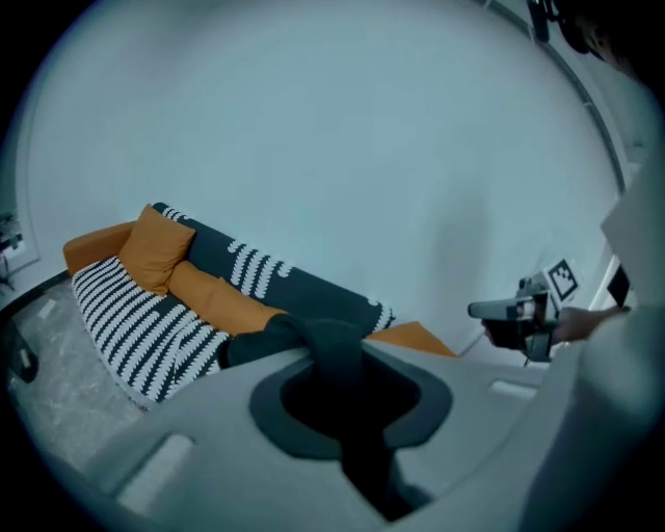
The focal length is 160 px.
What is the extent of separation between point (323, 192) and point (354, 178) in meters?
0.125

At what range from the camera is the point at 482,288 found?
566 mm

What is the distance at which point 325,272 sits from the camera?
0.650 meters

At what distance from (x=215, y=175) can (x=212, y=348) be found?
73.8 cm

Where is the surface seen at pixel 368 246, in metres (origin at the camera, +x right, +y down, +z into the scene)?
(0.120, -0.070, 0.592)

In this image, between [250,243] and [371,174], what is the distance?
580mm

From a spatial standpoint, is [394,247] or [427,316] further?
[427,316]

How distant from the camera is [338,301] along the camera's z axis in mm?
634

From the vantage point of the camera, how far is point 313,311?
0.626 m

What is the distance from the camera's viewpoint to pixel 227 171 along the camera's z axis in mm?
550

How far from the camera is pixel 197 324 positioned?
1.587ft

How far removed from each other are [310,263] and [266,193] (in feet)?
1.114

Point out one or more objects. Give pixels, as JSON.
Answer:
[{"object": "black strap", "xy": [324, 338]}]

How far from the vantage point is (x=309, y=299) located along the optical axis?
0.627 meters

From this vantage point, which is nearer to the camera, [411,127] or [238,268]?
[411,127]

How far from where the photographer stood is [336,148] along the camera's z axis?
1.593ft

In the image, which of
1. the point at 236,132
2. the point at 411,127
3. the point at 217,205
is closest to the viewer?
the point at 411,127

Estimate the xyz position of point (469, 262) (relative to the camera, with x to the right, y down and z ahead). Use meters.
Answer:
(0.556, -0.011, 0.547)
